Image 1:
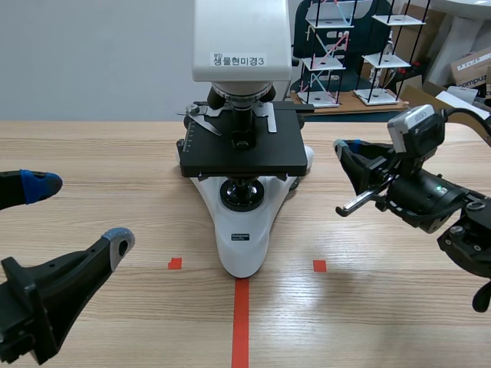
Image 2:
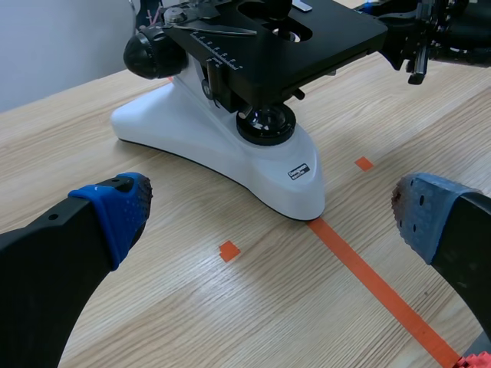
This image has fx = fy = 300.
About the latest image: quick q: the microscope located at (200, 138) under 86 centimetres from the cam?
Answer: yes
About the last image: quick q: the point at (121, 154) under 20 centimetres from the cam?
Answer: no
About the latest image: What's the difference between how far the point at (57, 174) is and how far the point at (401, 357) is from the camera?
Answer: 11.8 centimetres
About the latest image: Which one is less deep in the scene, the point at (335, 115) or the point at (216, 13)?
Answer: the point at (216, 13)
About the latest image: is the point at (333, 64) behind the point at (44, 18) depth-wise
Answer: no
